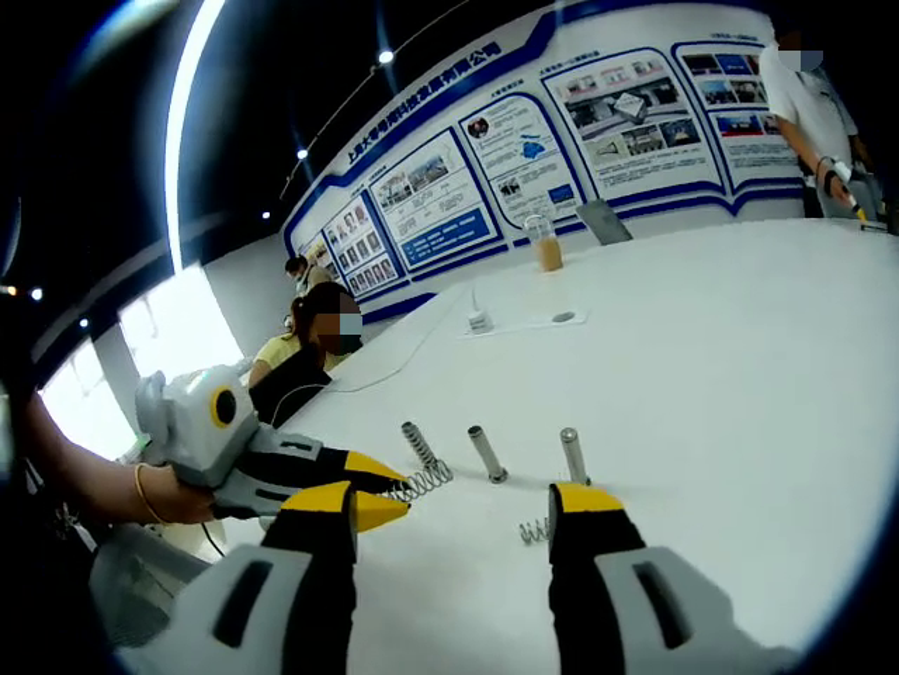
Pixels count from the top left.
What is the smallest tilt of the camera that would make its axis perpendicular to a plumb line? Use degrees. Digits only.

17

